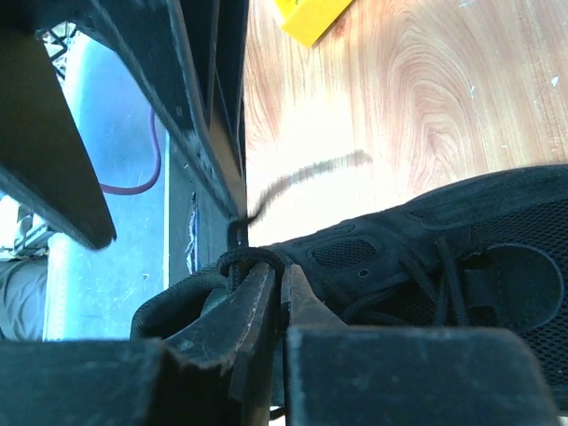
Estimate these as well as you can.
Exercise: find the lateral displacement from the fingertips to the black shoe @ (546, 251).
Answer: 0.084 m right.
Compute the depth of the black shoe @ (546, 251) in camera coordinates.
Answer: 0.124 m.
